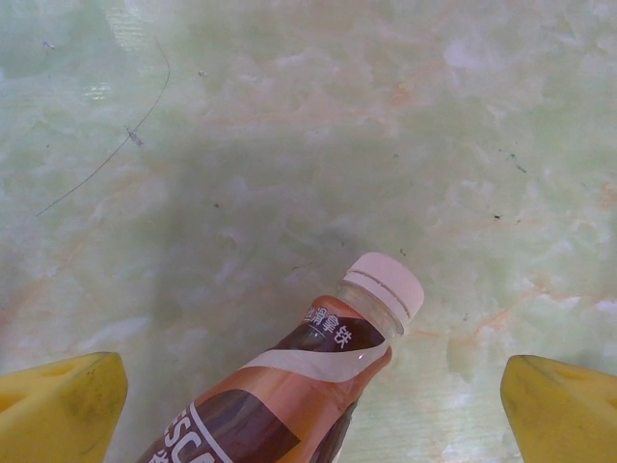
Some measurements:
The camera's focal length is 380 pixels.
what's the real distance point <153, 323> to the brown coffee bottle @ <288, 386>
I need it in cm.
About 7.3 cm.
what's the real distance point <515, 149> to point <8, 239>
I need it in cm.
About 24.5 cm.
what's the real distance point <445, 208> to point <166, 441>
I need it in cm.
About 15.3 cm.
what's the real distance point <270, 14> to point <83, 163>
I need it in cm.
About 11.8 cm.
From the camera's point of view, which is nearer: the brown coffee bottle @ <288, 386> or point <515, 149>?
The brown coffee bottle @ <288, 386>.
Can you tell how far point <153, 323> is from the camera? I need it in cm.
About 16.4 cm.
